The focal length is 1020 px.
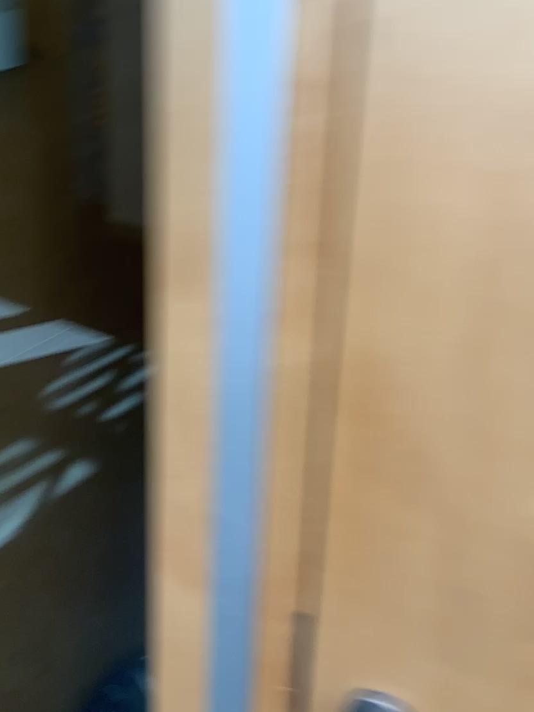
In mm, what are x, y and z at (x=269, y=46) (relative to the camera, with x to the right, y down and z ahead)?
(2, -167, 544)

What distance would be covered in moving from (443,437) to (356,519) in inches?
3.5

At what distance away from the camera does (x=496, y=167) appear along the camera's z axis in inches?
19.6

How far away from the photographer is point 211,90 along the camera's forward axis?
1.92 ft

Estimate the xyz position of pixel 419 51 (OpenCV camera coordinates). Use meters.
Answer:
(0.08, -0.15, 0.50)

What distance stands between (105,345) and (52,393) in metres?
0.15

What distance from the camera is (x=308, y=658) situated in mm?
701

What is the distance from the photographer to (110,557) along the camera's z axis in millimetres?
1596

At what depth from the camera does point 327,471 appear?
2.08 feet

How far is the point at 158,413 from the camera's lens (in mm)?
748

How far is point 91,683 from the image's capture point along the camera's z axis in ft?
5.45

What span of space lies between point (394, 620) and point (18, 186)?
756 millimetres

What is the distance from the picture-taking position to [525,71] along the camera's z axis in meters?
0.47

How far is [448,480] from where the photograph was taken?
584 millimetres

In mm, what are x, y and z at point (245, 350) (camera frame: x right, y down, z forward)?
(-13, -4, 632)

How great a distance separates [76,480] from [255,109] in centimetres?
99
